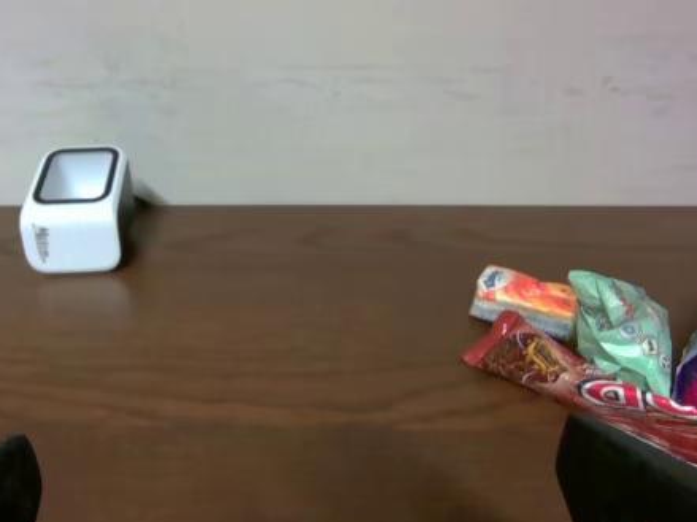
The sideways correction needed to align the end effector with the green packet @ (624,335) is 0.22m to the right.
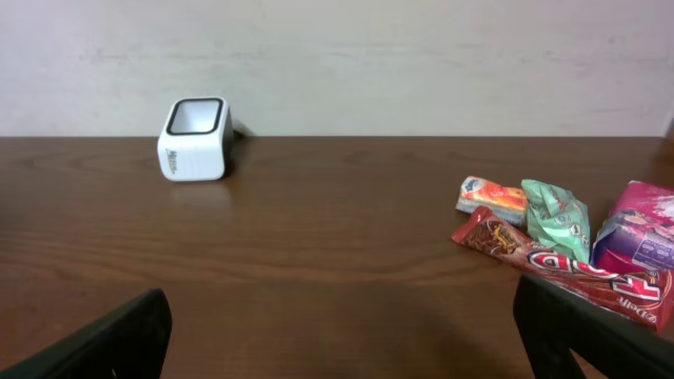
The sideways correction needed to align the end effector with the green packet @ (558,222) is 0.22m to the right.
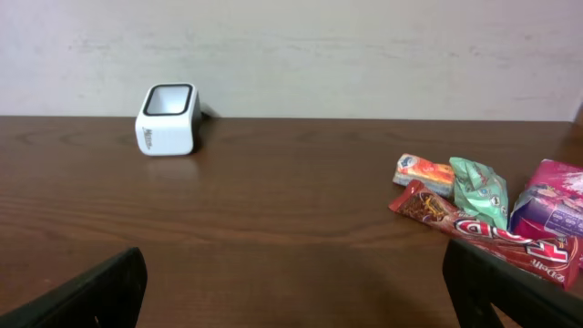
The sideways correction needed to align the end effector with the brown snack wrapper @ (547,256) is 0.23m to the right.
